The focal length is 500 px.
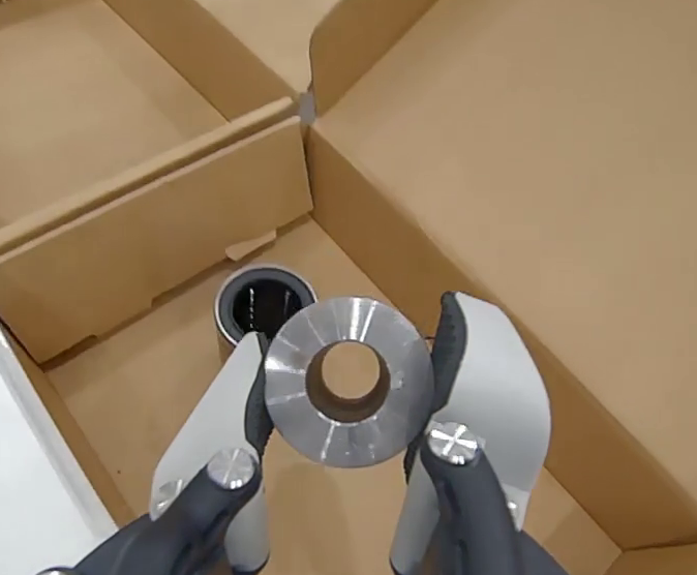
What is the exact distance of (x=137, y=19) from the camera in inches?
16.65

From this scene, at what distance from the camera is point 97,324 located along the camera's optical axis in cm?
28.2

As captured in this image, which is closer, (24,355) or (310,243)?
(24,355)

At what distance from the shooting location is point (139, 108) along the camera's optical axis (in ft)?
1.276

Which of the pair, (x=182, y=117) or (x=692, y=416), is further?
(x=182, y=117)

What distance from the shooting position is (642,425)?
23.5 cm

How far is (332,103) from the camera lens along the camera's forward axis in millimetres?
312

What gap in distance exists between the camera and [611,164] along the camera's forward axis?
0.260m

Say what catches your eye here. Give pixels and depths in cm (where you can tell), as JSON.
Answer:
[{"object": "shiny metal ring", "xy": [391, 395]}, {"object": "dark sleeve", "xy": [265, 304], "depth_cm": 25.6}]

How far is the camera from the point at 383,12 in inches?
11.30

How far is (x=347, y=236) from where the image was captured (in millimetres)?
338

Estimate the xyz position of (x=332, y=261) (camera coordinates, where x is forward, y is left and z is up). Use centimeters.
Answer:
(34.3, 1.4, 1.7)

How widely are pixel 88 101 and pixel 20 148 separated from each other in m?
0.065

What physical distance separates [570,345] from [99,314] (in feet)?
0.847

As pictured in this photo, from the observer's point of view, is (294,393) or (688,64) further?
(688,64)

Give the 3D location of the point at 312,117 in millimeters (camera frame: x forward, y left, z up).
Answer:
(319, 25, 105)

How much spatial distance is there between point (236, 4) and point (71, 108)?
148mm

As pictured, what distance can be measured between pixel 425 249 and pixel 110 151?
244 millimetres
